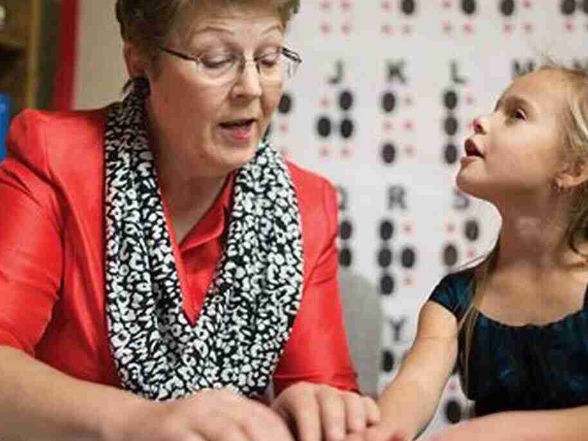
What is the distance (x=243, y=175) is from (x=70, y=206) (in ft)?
0.70

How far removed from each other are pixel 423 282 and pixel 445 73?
0.32 m

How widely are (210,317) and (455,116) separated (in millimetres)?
557

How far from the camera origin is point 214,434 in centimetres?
57

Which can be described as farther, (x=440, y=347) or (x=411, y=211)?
(x=411, y=211)

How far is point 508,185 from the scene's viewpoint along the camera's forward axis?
0.93 meters

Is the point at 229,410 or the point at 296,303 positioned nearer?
the point at 229,410

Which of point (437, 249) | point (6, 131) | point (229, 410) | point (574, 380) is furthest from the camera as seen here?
point (6, 131)

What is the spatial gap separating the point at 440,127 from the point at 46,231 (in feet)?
2.13

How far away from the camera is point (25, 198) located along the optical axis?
89 centimetres

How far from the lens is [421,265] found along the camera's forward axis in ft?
4.24

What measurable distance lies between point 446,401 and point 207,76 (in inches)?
20.6

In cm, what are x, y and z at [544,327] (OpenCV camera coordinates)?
(27, 11, 91)

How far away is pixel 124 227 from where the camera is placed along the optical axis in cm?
92

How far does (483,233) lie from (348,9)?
1.44 ft

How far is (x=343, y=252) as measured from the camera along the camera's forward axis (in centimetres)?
136

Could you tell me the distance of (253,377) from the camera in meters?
0.96

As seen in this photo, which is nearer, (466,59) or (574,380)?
(574,380)

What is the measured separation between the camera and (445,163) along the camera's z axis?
130 centimetres

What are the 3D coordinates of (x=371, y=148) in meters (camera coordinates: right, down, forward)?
(0.12, -0.11, 1.36)

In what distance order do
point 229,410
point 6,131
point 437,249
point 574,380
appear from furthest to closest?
1. point 6,131
2. point 437,249
3. point 574,380
4. point 229,410

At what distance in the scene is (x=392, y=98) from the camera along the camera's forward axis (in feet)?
4.43

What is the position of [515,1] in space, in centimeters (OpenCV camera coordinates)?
(34, -34, 130)
